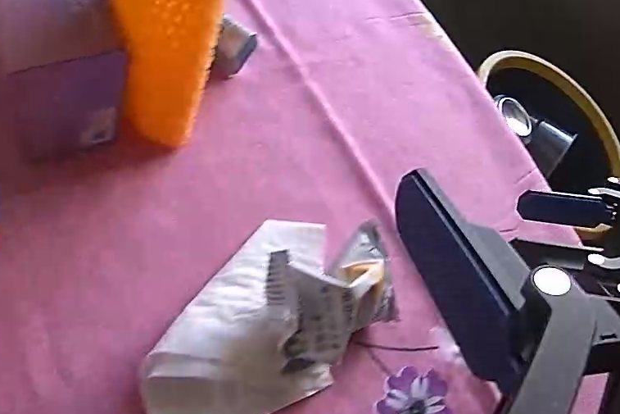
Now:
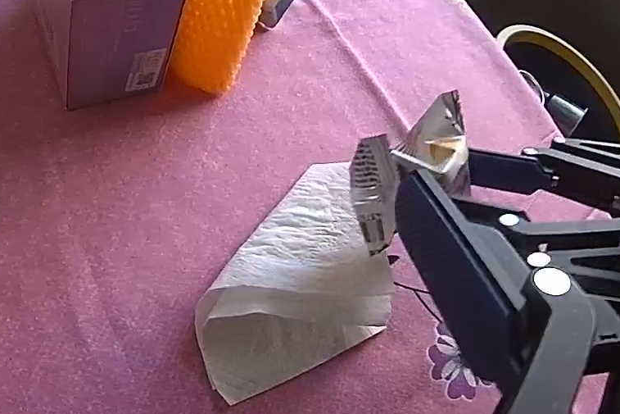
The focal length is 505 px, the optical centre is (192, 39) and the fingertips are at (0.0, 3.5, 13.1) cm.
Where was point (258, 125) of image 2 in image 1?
[213, 179]
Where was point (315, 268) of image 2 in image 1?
[255, 334]
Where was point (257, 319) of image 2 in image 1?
[196, 380]
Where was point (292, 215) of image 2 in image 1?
[240, 276]
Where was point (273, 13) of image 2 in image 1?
[234, 61]
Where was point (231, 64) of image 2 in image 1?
[184, 119]
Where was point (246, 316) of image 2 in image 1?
[185, 378]
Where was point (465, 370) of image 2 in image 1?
out of view
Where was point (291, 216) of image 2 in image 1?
[239, 276]
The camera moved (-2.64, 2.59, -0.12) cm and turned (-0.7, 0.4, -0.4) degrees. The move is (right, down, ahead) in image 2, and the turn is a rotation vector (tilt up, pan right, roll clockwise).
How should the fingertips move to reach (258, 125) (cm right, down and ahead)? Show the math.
In image 1: (213, 179)
Lens distortion: small
Without the rotation = (213, 179) rotated by (0.7, -0.4, 0.4) degrees = (208, 172)
Disparity in x = 208 − 258 = -50 px
Pixels from centre = 208 − 192 = 16 px
Depth = (focal length × move right − pixels from centre × move ahead) ÷ disparity = (505 × (-2.64) − 16 × (-0.12)) ÷ (-50) = (-1333.2 − (-1.92)) ÷ (-50) = -1331.28 ÷ (-50) = 26.6 cm
Right of the camera = (x − centre x) × depth ÷ focal length = (258 − 192) × 26.6 ÷ 505 = 3.5 cm
Down from the camera = (y − centre y) × depth ÷ focal length = (125 − 39) × 26.6 ÷ 505 = 4.5 cm
From the fingertips = (right, down, depth) − fingertips = (3.5, 4.5, 26.6) − (0.0, 3.5, 13.1) = (3.5, 1.0, 13.5) cm
Is that point where the fingertips would close? no
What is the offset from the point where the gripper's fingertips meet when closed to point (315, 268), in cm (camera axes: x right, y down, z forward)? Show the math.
In image 1: (255, 334)
Lens distortion: noticeable, but triangulation still works here
Without the rotation = (255, 334) rotated by (0.7, -0.4, 0.4) degrees = (249, 326)
Disparity in x = 249 − 315 = -66 px
Pixels from centre = 249 − 192 = 57 px
Depth = (focal length × move right − pixels from centre × move ahead) ÷ disparity = (505 × (-2.64) − 57 × (-0.12)) ÷ (-66) = (-1333.2 − (-6.84)) ÷ (-66) = -1326.36 ÷ (-66) = 20.1 cm
Right of the camera ≈ 5.4 cm
Down from the camera ≈ 10.1 cm
From the fingertips = (right, down, depth) − fingertips = (5.4, 10.1, 20.1) − (0.0, 3.5, 13.1) = (5.4, 6.6, 7.0) cm
Is that point where the fingertips would close? no
